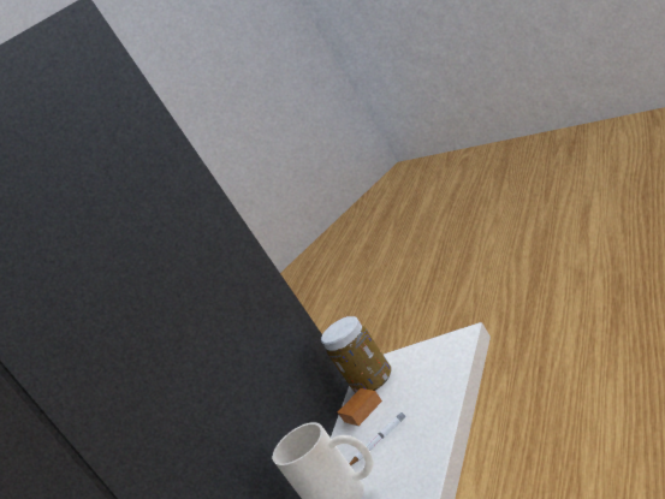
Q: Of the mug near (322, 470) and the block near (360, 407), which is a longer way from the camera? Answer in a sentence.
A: Checking the mug near (322, 470) against the block near (360, 407), the farther from the camera turns out to be the block.
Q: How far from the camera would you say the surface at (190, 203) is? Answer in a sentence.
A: Measured from the camera, the surface at (190, 203) is 112.8 cm away.
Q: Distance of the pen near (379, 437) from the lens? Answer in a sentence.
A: The photo places the pen near (379, 437) at a depth of 112.6 cm.
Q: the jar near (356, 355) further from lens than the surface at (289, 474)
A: Yes
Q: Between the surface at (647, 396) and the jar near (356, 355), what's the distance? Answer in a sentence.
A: Taking depth into account, the surface at (647, 396) and the jar near (356, 355) are 109.0 cm apart.
